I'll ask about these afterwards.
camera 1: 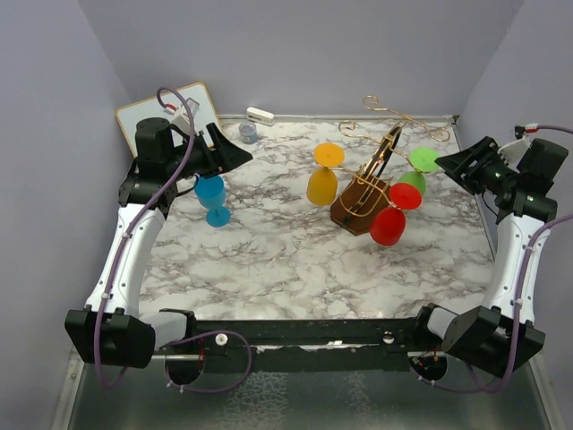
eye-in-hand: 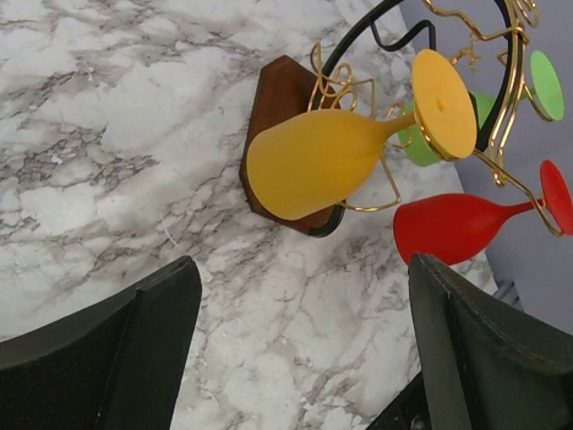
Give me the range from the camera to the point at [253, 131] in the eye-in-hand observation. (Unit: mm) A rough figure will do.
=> In camera coordinates, the point at [253, 131] in the eye-in-hand observation has a depth of 554 mm.
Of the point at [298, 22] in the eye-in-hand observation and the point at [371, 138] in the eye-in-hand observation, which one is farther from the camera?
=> For the point at [371, 138] in the eye-in-hand observation versus the point at [298, 22] in the eye-in-hand observation, the deeper object is the point at [298, 22] in the eye-in-hand observation.
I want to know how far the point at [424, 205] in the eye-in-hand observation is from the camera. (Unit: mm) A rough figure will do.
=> The point at [424, 205] in the eye-in-hand observation appears at a camera distance of 512 mm.
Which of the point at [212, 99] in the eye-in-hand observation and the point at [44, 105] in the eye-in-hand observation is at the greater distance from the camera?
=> Looking at the point at [212, 99] in the eye-in-hand observation and the point at [44, 105] in the eye-in-hand observation, the one further back is the point at [212, 99] in the eye-in-hand observation.
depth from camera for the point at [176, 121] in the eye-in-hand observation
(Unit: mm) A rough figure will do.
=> The photo places the point at [176, 121] in the eye-in-hand observation at a depth of 501 mm.
